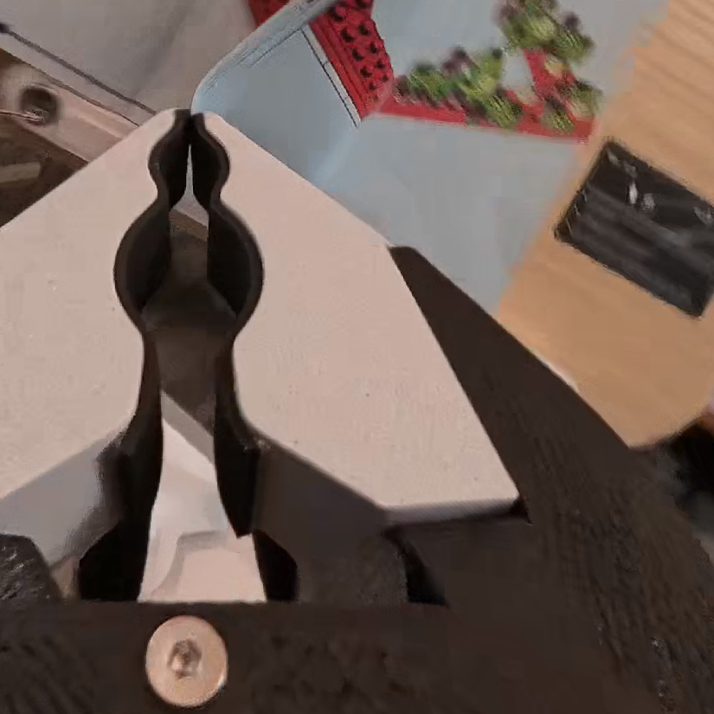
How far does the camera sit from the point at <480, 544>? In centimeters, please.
About 7.2 cm.

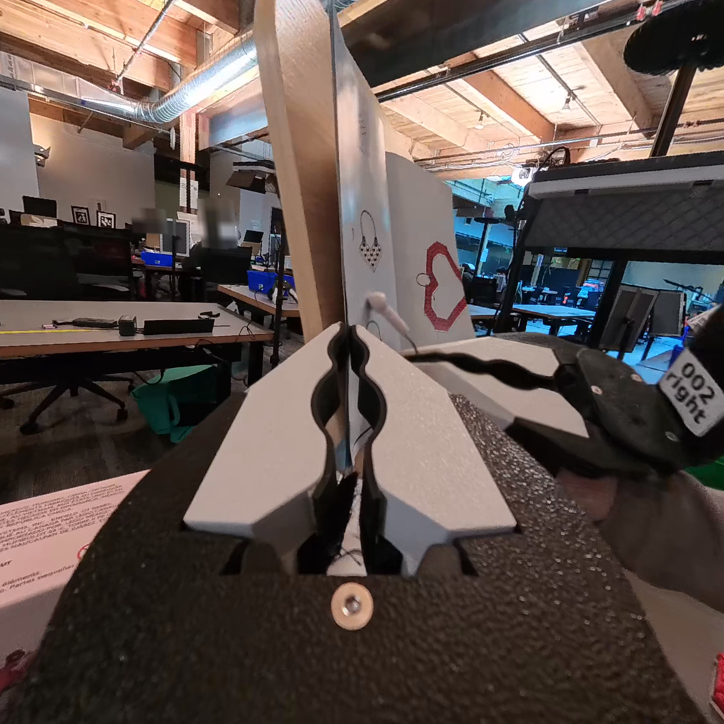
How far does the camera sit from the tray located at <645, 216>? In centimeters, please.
About 45.4 cm.

